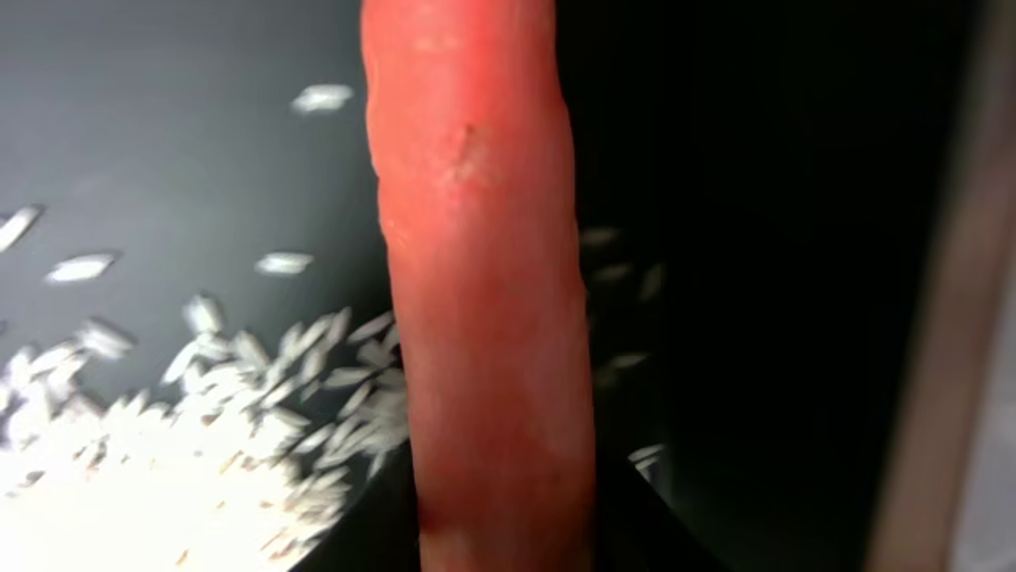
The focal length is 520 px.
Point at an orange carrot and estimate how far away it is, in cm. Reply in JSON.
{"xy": [467, 113], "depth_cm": 6.4}
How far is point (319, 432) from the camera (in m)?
0.09
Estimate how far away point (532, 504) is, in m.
0.07
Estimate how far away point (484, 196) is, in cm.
6.6
